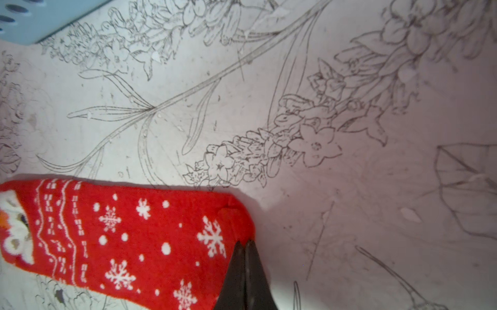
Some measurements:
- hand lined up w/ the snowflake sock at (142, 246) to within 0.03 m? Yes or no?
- no
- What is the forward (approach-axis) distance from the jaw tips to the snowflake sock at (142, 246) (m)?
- approx. 0.016 m
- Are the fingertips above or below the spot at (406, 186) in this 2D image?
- below
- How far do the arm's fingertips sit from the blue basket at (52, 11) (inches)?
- approx. 6.9 in
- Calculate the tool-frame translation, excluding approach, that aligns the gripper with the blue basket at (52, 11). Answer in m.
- left by 0.117 m, up by 0.112 m
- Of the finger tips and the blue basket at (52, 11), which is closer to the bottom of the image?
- the finger tips
